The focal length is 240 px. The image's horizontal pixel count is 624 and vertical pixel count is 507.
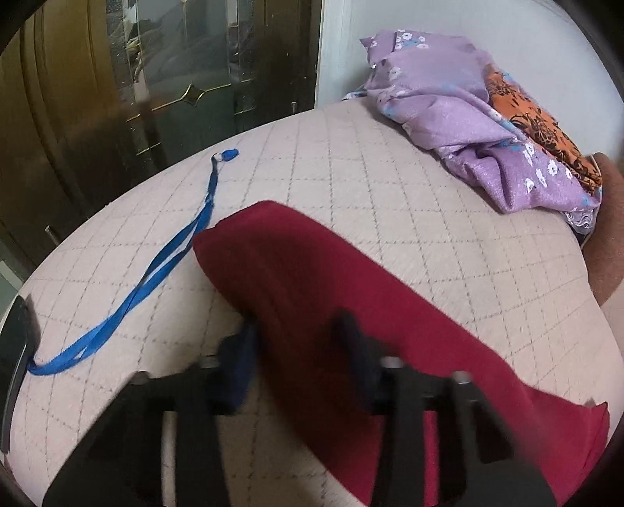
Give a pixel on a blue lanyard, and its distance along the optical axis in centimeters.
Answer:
(155, 268), 13.5 centimeters

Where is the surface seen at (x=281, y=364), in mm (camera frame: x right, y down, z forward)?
(-9, 50, 102)

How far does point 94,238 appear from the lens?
0.147 metres

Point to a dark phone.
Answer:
[15,351]

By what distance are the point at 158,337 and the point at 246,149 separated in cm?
19.7

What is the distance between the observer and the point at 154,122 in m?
0.410

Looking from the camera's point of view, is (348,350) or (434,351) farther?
(434,351)

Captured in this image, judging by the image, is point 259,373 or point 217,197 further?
point 217,197

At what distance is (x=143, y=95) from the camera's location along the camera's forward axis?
0.351m

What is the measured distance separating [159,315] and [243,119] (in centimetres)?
60.8

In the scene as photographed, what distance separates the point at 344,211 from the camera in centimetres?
17.5

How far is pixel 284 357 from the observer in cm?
10.3

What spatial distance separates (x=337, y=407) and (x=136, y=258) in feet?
0.501

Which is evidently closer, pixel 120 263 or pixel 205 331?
pixel 205 331

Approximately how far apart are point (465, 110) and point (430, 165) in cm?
8.6

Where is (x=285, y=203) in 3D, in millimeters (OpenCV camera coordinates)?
(-11, -39, 177)

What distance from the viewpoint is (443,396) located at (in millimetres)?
61

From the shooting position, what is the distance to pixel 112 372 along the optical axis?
91mm

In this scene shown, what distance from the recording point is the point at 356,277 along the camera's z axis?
5.10 inches
